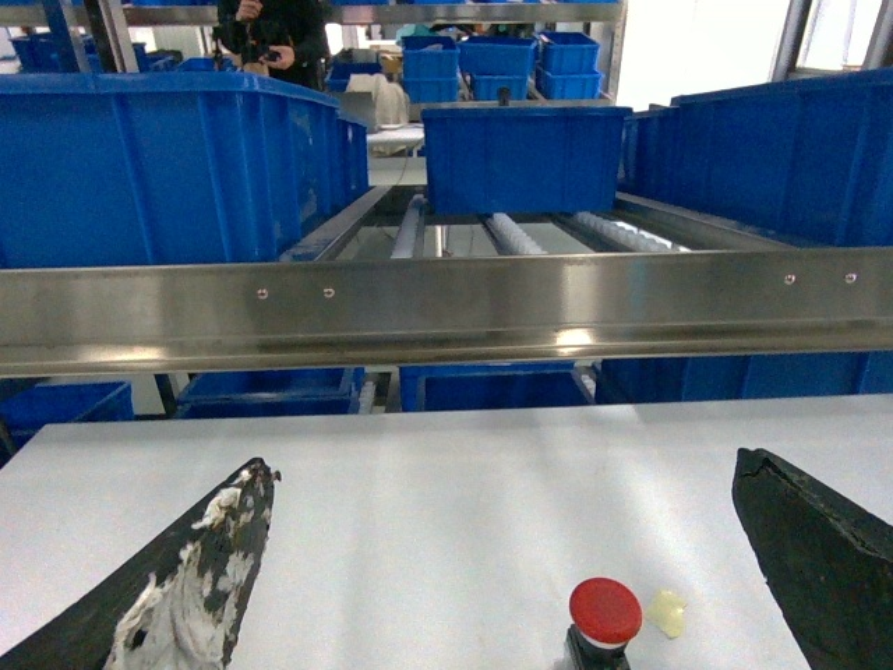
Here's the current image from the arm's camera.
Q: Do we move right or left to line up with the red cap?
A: right
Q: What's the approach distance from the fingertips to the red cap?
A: approx. 11.1 cm
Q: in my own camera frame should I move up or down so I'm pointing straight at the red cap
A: down
